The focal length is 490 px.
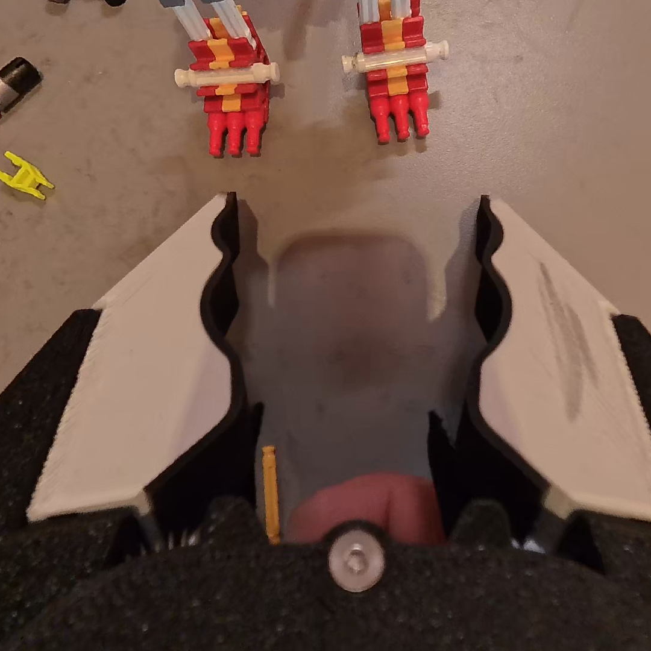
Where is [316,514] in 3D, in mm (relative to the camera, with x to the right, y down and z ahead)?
(-1, 52, 148)

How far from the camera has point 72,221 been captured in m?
0.17

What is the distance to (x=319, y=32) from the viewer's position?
0.524 feet

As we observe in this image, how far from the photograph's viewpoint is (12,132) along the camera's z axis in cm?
17.5

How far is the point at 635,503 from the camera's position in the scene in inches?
2.46

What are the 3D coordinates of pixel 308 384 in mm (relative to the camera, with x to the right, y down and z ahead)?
(-4, 17, 151)

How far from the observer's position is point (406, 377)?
14.7 cm

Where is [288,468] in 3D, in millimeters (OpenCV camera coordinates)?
(-10, 40, 150)

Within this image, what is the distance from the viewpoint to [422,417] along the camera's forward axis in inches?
5.71

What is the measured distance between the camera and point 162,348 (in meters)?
0.09

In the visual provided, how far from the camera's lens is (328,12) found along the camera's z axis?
160 millimetres

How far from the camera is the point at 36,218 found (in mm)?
171
